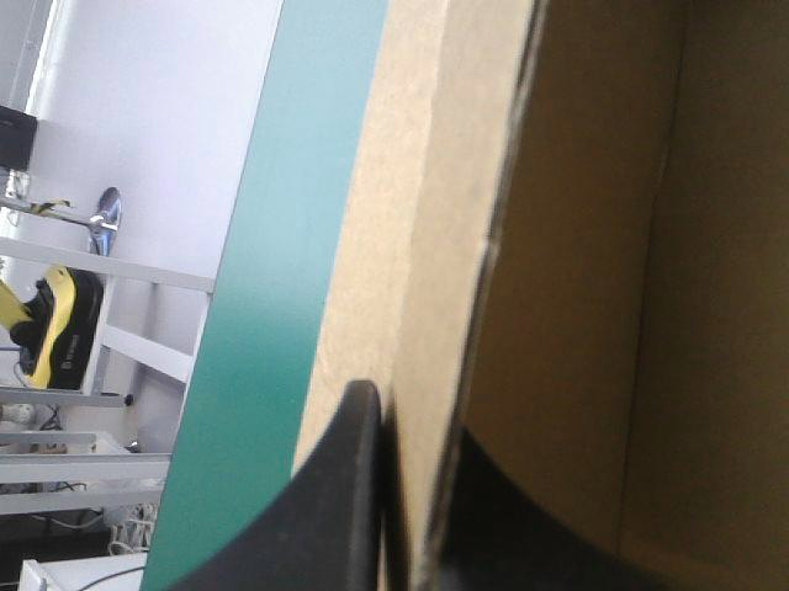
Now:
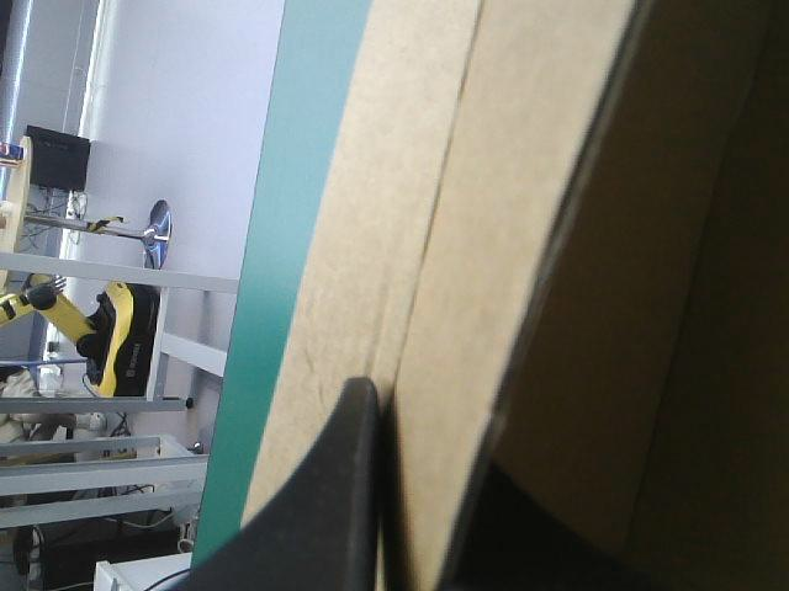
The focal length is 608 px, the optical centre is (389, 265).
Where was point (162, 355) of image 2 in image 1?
[102, 348]
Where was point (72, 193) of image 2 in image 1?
[13, 172]
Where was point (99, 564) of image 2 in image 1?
[26, 563]
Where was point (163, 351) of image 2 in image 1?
[104, 344]
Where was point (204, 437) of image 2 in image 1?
[142, 436]
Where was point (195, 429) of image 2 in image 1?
[133, 427]
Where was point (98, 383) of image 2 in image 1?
[30, 373]
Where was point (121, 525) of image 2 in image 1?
[50, 523]
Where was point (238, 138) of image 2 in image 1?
[201, 131]
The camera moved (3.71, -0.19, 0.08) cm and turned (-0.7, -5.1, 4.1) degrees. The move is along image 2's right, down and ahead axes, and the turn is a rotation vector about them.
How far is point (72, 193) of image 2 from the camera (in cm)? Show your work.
Match in image 1: (13, 172)
Lens distortion: small
With the camera's turn undone = (13, 172) rotated by (0.7, 5.1, -4.1) degrees = (78, 193)
Parallax in x = 78 - 72 = 6 px, too small to triangulate
Depth by eye ≈ 300.0 cm
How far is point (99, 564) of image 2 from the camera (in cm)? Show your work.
Match in image 1: (26, 563)
Lens distortion: small
With the camera's turn undone = (26, 563) rotated by (0.7, 5.1, -4.1) degrees = (118, 563)
Parallax in x = 118 - 99 = 19 px
Pixels from centre = 118 - 389 = -271 px
Depth = (focal length * move right - pixels from centre * move ahead) / parallax = (608 * 3.71 - (-271) * 0.08) / 19 = (2255.68 - (-21.68)) / 19 = 2277.36 / 19 = 119.9 cm
